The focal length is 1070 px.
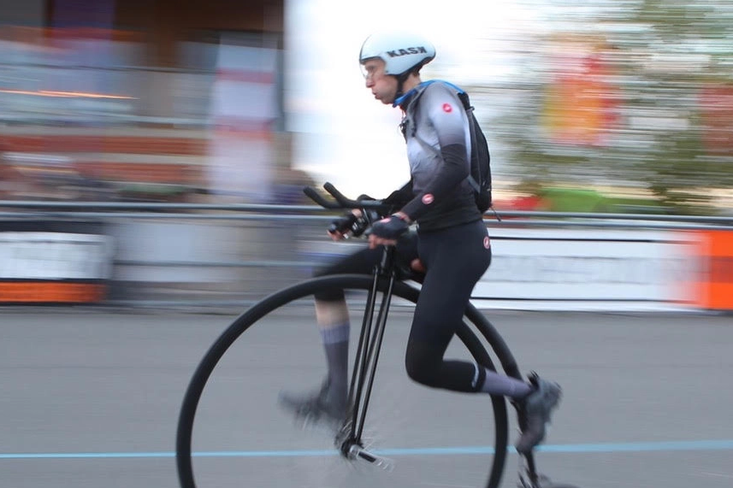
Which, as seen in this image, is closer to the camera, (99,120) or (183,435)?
(183,435)

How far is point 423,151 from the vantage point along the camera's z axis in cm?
366

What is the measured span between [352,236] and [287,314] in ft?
1.25

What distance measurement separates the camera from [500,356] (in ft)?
12.5

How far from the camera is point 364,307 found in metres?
3.85

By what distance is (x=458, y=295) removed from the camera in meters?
3.67

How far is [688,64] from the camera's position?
62.7 ft

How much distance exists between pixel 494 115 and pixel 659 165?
9.90 ft

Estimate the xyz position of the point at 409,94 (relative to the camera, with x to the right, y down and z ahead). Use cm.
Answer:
(15, -52, 369)

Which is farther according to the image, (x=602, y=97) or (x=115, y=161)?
(x=602, y=97)

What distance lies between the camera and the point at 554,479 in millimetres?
5254

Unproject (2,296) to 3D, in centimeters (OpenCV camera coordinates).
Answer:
(-323, 46, 938)

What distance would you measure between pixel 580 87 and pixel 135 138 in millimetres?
8082

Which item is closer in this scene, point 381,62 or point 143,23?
point 381,62

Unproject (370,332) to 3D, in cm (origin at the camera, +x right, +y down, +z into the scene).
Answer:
(2, 32, 387)

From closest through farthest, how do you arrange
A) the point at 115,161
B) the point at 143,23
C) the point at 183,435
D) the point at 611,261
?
the point at 183,435, the point at 611,261, the point at 115,161, the point at 143,23

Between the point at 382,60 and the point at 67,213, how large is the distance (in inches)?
264

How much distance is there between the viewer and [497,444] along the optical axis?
154 inches

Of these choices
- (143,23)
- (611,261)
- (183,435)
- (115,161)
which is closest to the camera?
(183,435)

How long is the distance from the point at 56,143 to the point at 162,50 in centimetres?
384

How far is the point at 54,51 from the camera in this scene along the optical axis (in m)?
14.6

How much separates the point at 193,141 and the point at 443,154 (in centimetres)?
1230

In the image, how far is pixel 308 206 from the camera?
10.3 meters
